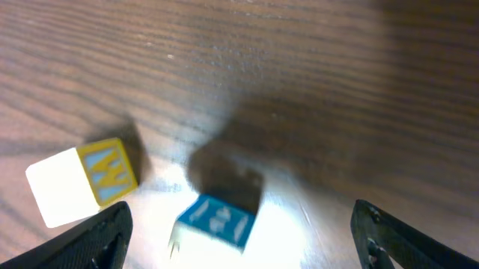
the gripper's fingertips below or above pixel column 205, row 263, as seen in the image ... above
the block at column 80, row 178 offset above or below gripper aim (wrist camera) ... 0.9 centimeters up
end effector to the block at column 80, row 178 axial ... 1.5 centimeters
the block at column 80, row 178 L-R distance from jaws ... 6.8 centimeters left
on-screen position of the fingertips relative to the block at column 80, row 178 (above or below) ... below
